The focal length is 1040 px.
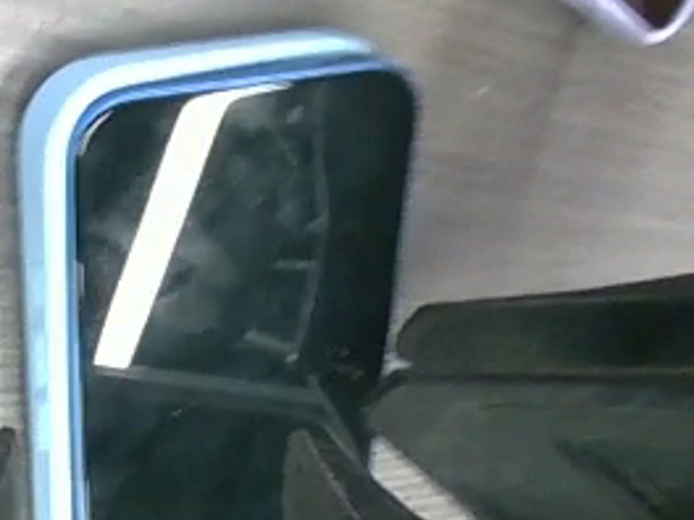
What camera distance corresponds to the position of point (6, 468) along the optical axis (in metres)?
0.130

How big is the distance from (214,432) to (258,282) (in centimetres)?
3.2

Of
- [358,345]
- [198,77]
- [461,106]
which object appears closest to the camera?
[198,77]

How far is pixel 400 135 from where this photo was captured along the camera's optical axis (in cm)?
20.4

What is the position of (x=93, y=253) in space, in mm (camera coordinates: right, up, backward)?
(-42, 1, -168)

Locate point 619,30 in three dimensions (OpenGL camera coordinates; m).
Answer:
(0.062, 0.053, -0.256)

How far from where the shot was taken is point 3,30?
15.6 centimetres

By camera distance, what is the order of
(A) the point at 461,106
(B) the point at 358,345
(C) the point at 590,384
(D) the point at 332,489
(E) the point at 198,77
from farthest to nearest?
(A) the point at 461,106 → (B) the point at 358,345 → (C) the point at 590,384 → (E) the point at 198,77 → (D) the point at 332,489

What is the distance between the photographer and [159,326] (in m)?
0.183

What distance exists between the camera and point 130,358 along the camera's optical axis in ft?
0.594

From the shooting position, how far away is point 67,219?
0.533 ft

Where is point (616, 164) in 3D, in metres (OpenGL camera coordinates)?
(0.072, 0.026, -0.301)

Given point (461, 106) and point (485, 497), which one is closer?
point (485, 497)

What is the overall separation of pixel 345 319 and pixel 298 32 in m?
0.059

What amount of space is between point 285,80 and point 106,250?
0.141 ft

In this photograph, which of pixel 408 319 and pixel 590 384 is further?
pixel 408 319

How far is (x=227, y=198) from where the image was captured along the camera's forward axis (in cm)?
18.3

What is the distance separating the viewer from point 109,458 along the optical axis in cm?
18.6

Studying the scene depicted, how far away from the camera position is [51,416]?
176 millimetres

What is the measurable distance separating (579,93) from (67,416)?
0.524ft

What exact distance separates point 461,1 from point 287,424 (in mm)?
97

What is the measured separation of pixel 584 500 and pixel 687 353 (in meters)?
0.053

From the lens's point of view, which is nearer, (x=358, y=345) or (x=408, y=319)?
(x=358, y=345)
